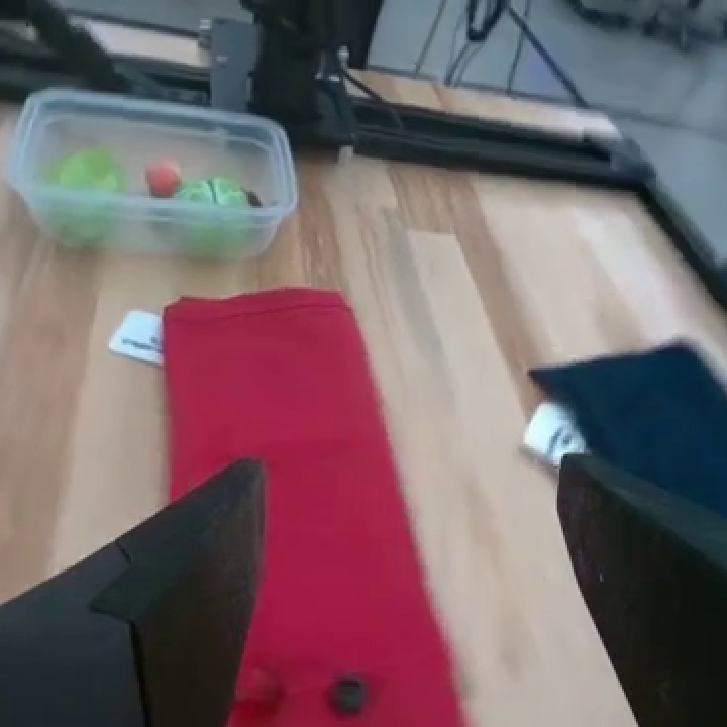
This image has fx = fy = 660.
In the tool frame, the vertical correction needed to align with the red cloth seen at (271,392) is 0.09 m down.
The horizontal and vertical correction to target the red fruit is 0.14 m left and 0.02 m up.
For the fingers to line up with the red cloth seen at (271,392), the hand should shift 0.06 m left.
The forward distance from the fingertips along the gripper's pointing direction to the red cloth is 0.24 m.
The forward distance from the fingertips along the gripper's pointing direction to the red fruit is 0.36 m.
